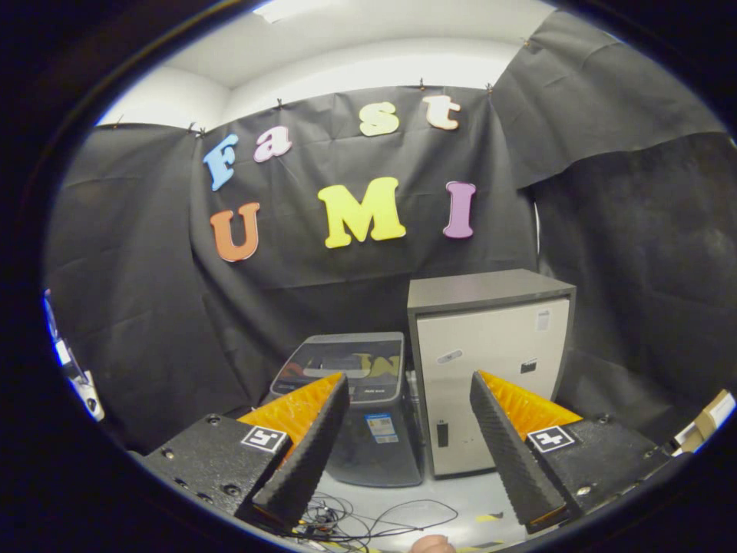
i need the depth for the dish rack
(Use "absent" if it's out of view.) absent
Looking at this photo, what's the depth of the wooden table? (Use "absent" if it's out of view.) absent
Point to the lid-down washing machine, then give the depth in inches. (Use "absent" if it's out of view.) (x=356, y=411), 20.5 inches
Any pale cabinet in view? yes
